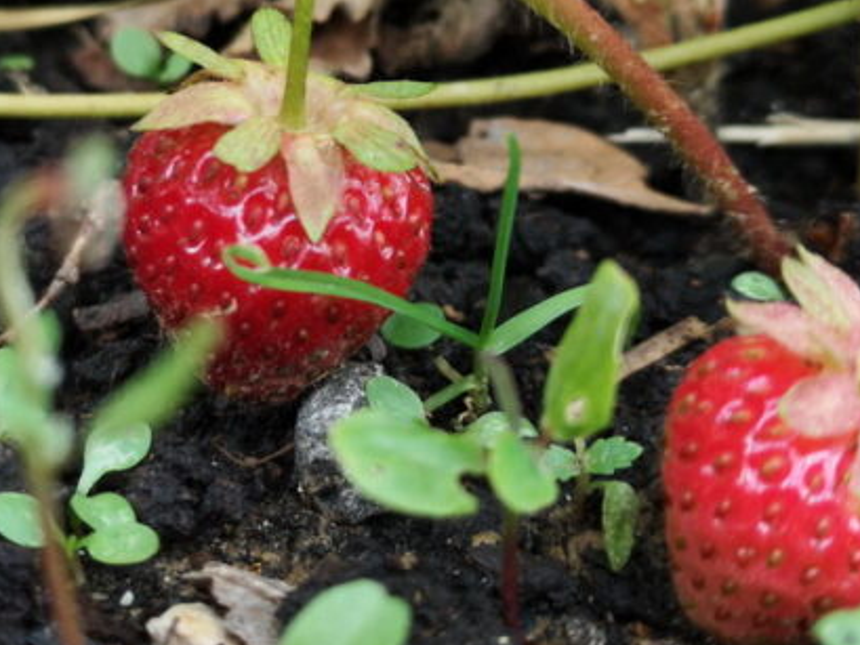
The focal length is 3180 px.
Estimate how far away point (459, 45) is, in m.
0.34
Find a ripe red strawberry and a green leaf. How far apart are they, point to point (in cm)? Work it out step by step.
Ripe red strawberry: pixel (818, 463), depth ≈ 23.6 cm
Green leaf: pixel (337, 288), depth ≈ 25.1 cm
Offset across the image ≈ 3.8 cm
Depth offset = 25.1 - 23.6 = 1.5 cm
Total distance = √(offset across the image² + depth offset²) = √(3.8² + 1.5²) = 4.1 cm
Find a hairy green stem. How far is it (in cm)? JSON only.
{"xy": [434, 97], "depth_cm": 30.4}
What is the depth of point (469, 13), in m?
0.34
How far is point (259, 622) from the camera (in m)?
0.25
